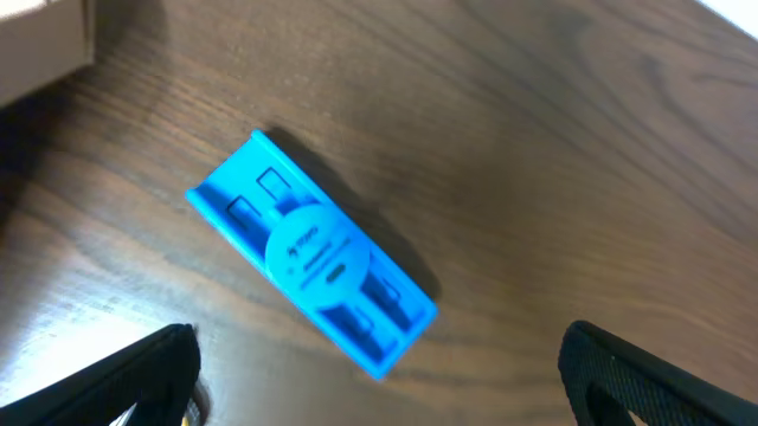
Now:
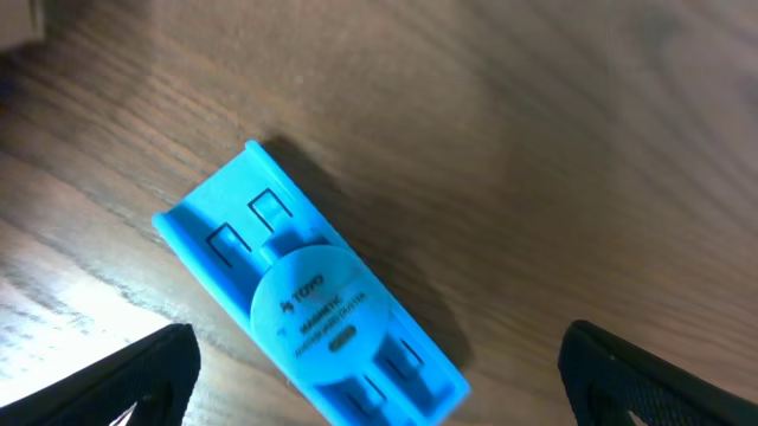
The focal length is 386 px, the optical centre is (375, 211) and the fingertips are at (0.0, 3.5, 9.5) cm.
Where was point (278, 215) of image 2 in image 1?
[280, 187]
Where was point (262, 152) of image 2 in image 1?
[264, 138]
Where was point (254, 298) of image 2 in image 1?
[266, 248]
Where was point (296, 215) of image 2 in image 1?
[294, 186]
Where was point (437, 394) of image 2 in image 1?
[412, 319]
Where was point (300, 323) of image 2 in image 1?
[303, 263]
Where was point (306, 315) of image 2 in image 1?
[307, 257]
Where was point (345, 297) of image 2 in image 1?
[335, 242]
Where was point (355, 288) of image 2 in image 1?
[343, 235]
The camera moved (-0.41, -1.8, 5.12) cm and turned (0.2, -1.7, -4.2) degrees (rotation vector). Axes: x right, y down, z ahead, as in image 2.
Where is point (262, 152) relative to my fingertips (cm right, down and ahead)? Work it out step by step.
Same point in image 1: (264, 138)
Lens distortion: small
Corrected for the turn = (264, 138) rotated by (-0.2, 1.7, 4.2) degrees = (282, 133)
Shift in x = 282 - 262 = 20 px
Pixels from centre = 282 - 375 = -93 px
Depth = (focal length * move right - pixels from centre * move ahead) / shift = (386 * (-0.41) - (-93) * 5.12) / 20 = (-158.26 - (-476.16)) / 20 = 317.9 / 20 = 15.9 cm
Right of the camera = (x - centre x) * depth / focal length = (262 - 375) * 15.9 / 386 = -4.7 cm
Down from the camera = (y - centre y) * depth / focal length = (152 - 211) * 15.9 / 386 = -2.4 cm
From the fingertips = (right, down, depth) - fingertips = (-4.7, -2.4, 15.9) - (0.0, 3.5, 9.5) = (-4.7, -5.9, 6.4) cm
Between the fingers? no
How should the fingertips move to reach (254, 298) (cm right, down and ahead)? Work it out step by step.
Same point in image 1: (266, 248)
Lens distortion: small
Corrected for the turn = (266, 248) rotated by (-0.2, 1.7, 4.2) degrees = (276, 241)
Shift in y = 241 - 298 = -57 px
Pixels from centre = 241 - 211 = 30 px
Depth = (focal length * move down - pixels from centre * move ahead) / shift = (386 * (-1.8) - 30 * 5.12) / (-57) = (-694.8 - 153.6) / (-57) = -848.4 / (-57) = 14.9 cm
Right of the camera = (x - centre x) * depth / focal length = (254 - 375) * 14.9 / 386 = -4.7 cm
Down from the camera = (y - centre y) * depth / focal length = (298 - 211) * 14.9 / 386 = 3.4 cm
From the fingertips = (right, down, depth) - fingertips = (-4.7, 3.4, 14.9) - (0.0, 3.5, 9.5) = (-4.7, -0.1, 5.4) cm
Between the fingers? no
